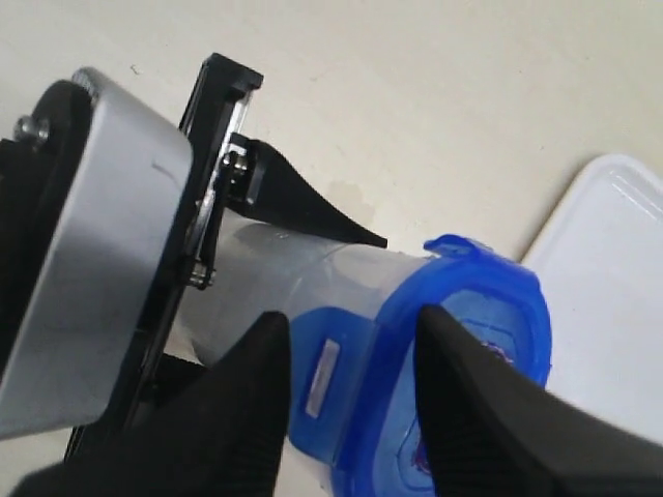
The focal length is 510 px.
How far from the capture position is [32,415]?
4.17 inches

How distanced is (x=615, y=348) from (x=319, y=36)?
0.283 m

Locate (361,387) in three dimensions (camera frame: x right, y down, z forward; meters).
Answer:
(0.007, 0.037, 0.120)

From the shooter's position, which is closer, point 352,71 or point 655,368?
point 352,71

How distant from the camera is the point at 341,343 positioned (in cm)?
12.4

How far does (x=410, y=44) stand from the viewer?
12.42 inches

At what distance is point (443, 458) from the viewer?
9.1 cm

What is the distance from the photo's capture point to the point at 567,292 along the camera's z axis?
13.38 inches

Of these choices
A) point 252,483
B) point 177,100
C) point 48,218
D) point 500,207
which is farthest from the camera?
point 500,207

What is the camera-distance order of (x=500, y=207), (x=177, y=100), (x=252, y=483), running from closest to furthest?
(x=252, y=483) → (x=177, y=100) → (x=500, y=207)

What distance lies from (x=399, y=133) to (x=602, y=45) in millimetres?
156

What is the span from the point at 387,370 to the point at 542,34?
11.63 inches

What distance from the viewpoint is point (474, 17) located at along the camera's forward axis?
1.065 feet

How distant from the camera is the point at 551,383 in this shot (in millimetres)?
340

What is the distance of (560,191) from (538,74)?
3.07 inches

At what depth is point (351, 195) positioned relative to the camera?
310 millimetres

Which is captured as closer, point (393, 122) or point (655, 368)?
point (393, 122)

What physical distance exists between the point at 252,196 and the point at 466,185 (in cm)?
20.3

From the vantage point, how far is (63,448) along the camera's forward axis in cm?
27.7

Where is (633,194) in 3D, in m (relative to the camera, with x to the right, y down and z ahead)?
(0.205, -0.024, 0.349)

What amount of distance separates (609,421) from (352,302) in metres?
0.310

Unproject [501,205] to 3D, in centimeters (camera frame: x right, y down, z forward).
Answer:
(11.1, -1.5, 33.1)

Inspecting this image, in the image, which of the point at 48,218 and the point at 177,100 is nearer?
the point at 48,218
